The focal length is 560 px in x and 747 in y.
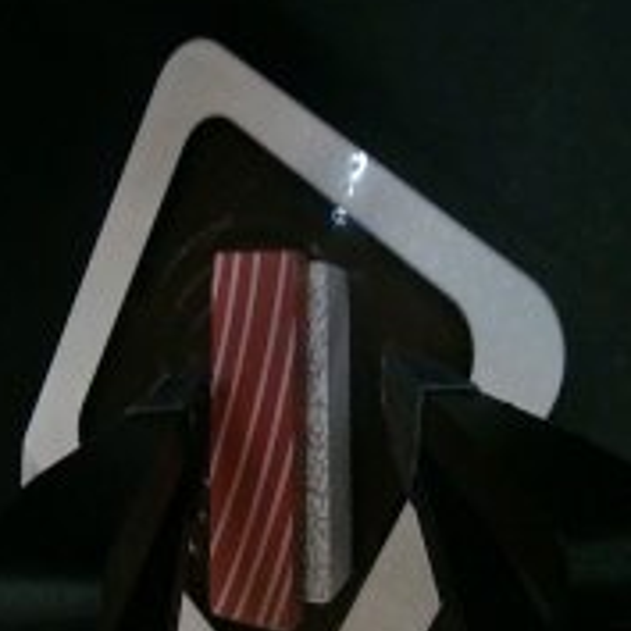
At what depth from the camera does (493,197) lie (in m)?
0.206

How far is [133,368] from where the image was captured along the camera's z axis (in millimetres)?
239

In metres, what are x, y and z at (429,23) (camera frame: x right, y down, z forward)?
(0.043, -0.084, 0.217)

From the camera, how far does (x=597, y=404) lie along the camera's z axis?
19.2 cm

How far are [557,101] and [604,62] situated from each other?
0.054 ft

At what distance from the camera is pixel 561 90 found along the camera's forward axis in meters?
0.200

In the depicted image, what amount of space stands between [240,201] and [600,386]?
0.450ft

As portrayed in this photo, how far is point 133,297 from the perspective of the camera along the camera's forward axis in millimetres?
239

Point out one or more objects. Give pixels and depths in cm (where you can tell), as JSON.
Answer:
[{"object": "salmon sushi", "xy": [279, 433]}, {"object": "white rounded tray", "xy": [151, 183], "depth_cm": 23.4}]

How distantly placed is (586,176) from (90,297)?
201 mm

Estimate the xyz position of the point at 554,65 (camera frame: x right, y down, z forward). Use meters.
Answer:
(0.083, -0.065, 0.201)

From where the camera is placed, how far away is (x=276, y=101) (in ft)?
0.697

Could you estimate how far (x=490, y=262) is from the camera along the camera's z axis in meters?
0.180

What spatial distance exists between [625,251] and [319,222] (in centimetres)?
10.2

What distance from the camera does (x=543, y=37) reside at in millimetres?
203
